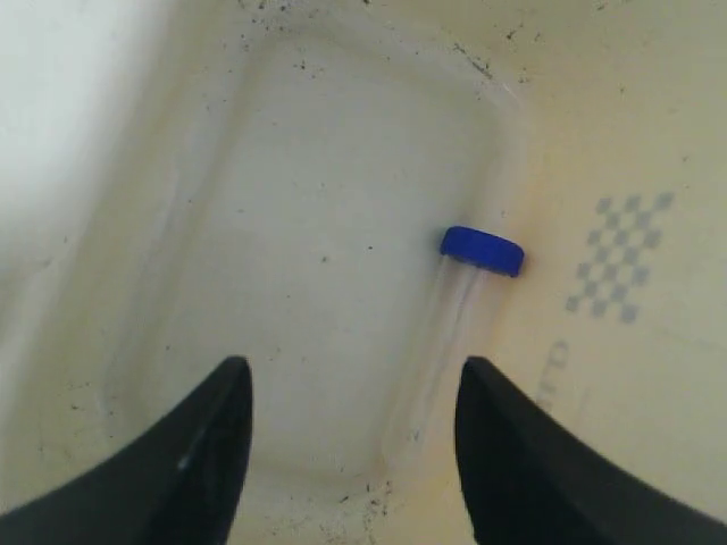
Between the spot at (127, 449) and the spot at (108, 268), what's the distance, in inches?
Roughly 5.8 in
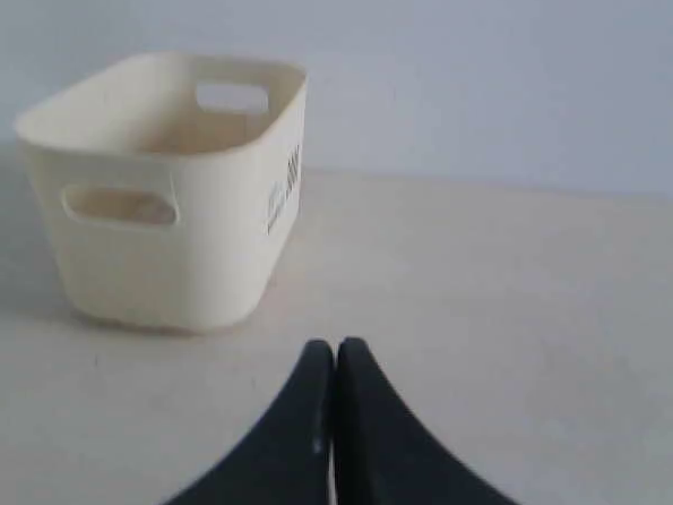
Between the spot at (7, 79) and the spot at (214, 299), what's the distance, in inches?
Roughly 18.8 in
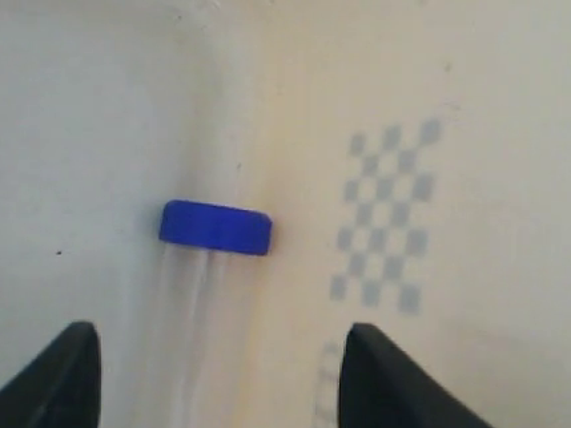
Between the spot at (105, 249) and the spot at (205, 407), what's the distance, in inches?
Roughly 2.4 in
